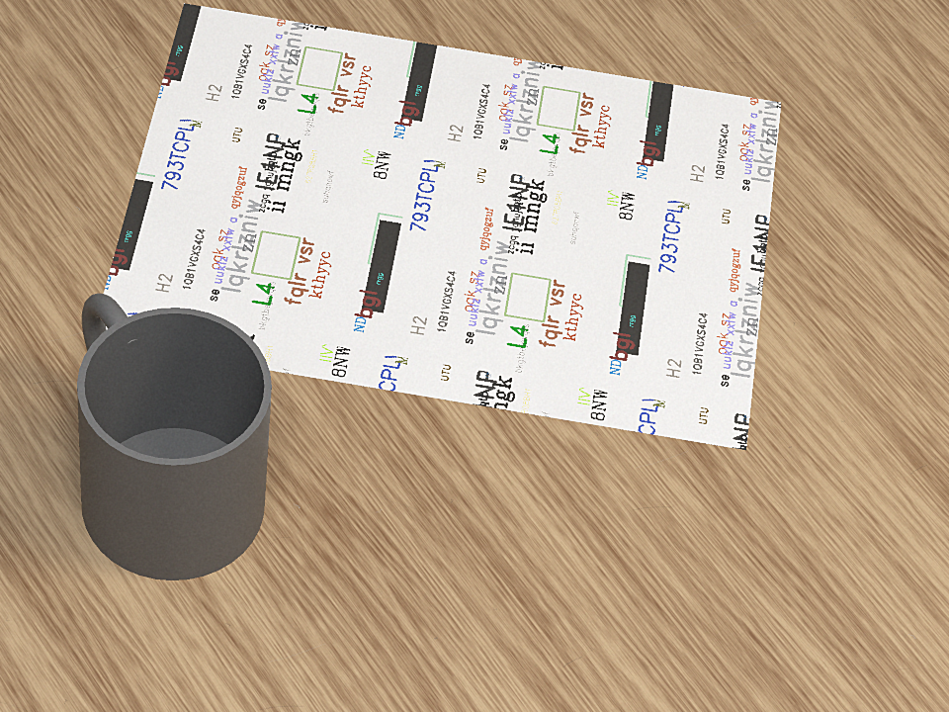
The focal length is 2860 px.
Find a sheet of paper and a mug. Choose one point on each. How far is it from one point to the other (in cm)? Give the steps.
Sheet of paper: at (459, 222), depth ≈ 133.6 cm
Mug: at (171, 412), depth ≈ 123.9 cm
Offset in the image plane ≈ 15.2 cm
Depth offset = 133.6 - 123.9 = 9.7 cm
Distance = √(offset in the image plane² + depth offset²) = √(15.2² + 9.7²) = 18.0 cm
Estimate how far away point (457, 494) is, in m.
1.246
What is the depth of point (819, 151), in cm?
138.3
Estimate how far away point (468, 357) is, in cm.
129.0
